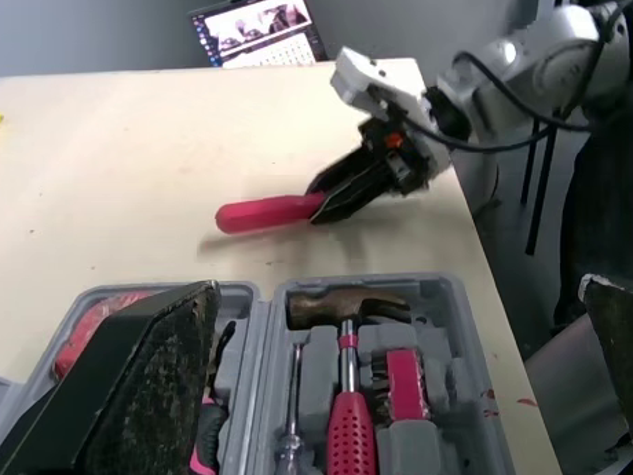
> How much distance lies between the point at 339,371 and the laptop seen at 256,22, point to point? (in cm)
~95.3 centimetres
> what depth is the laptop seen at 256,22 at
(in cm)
Estimated at 108.9 centimetres.
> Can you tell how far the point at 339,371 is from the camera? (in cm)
28.6 centimetres, roughly.
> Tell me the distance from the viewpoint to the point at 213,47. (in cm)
Somewhere near 104.1 centimetres.
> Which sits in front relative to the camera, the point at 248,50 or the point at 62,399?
The closer one is the point at 62,399.
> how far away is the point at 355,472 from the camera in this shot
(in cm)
Estimated at 23.5 centimetres.
